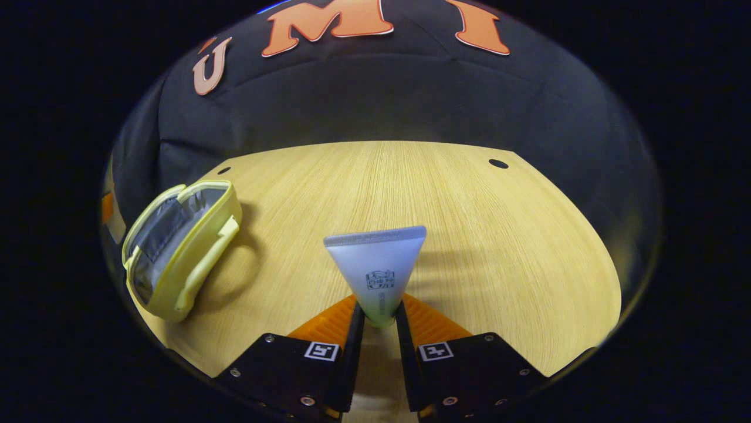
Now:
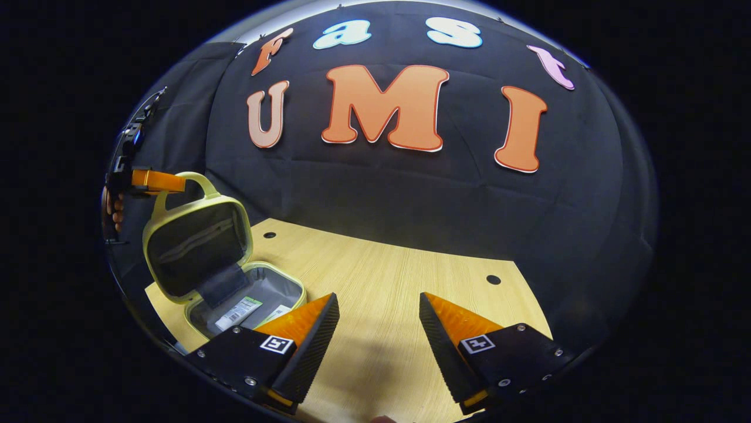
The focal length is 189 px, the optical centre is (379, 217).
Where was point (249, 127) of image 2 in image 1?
[194, 85]
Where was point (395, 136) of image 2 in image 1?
[339, 30]
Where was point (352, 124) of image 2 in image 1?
[292, 35]
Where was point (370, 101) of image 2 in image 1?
[309, 15]
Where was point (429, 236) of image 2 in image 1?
[403, 122]
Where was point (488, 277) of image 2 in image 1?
[491, 161]
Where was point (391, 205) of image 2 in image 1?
[348, 93]
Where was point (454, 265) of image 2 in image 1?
[443, 152]
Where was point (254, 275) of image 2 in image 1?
[199, 207]
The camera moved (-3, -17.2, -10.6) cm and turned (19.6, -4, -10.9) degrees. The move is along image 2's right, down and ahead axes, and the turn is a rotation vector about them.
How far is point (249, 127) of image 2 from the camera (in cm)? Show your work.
In image 1: (194, 85)
Lens distortion: too large to triangulate
Depth by eye ≈ 55.1 cm
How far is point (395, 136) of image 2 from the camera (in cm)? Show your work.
In image 1: (339, 30)
Lens distortion: too large to triangulate
Depth by eye ≈ 46.4 cm
